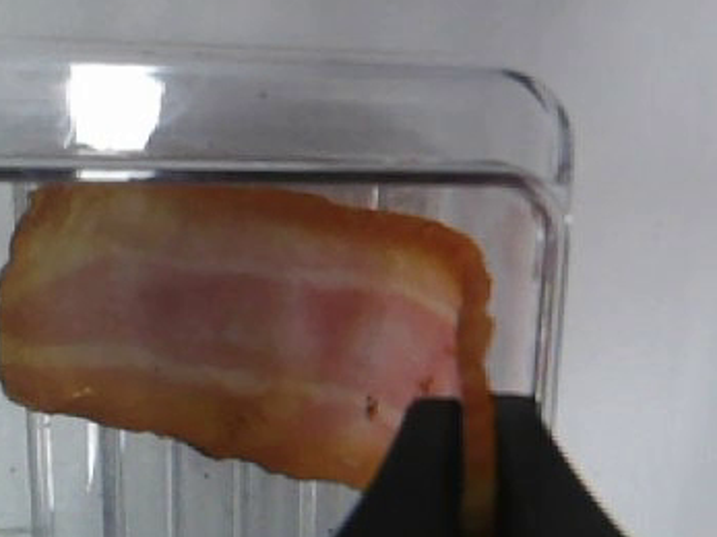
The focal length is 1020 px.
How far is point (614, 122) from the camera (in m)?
0.175
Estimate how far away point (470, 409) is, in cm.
11.2
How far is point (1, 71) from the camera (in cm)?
15.4
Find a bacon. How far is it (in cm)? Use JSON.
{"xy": [242, 321], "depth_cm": 16.0}
